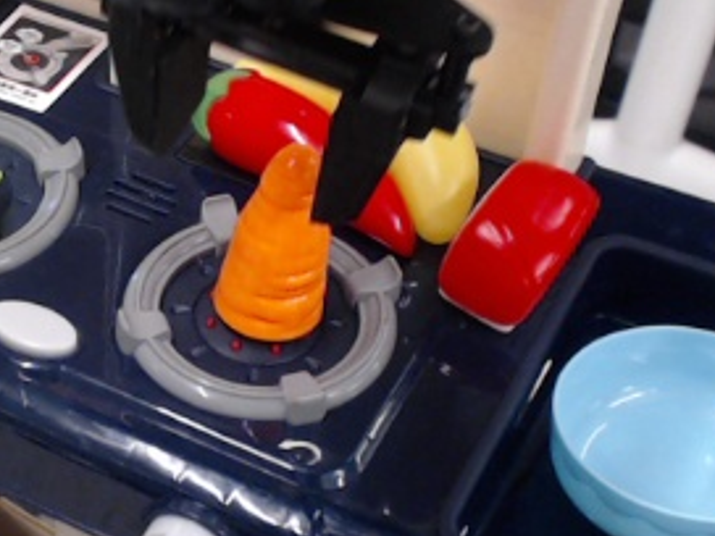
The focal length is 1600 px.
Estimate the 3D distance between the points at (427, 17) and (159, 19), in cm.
6.5
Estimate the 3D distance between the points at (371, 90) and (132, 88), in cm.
6.7
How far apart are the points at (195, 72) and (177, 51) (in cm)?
1.9
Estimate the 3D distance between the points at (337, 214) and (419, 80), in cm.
4.8
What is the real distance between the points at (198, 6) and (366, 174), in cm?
5.7
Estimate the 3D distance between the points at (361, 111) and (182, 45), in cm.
5.9
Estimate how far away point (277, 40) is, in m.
0.38
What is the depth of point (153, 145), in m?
0.42
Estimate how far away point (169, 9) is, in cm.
38.6
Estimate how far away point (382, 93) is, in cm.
36.4
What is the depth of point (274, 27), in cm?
38.1
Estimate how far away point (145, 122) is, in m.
0.41
